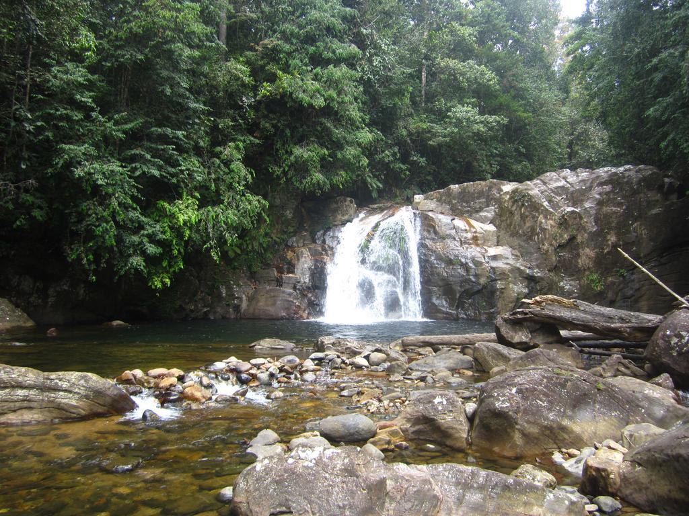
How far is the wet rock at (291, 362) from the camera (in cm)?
747.7
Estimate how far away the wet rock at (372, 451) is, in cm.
353.3
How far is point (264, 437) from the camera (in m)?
4.121
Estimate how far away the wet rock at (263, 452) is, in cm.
386.8
